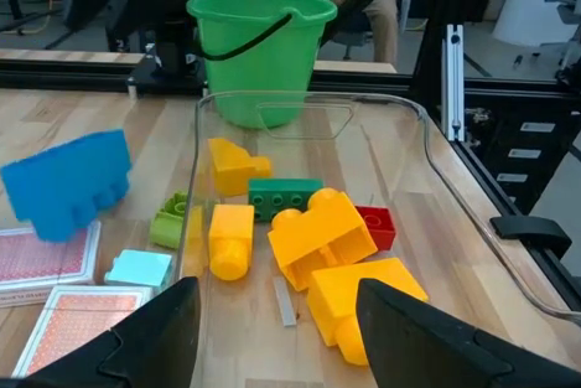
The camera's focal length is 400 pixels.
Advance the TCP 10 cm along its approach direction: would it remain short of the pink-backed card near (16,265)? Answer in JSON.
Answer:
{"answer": true}
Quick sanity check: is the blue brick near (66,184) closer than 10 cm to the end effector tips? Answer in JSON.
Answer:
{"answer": false}
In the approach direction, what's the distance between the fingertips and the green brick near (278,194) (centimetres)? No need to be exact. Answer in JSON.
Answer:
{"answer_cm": 22}
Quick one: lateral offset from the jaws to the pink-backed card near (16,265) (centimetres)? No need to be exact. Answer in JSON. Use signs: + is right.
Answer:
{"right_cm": -17}
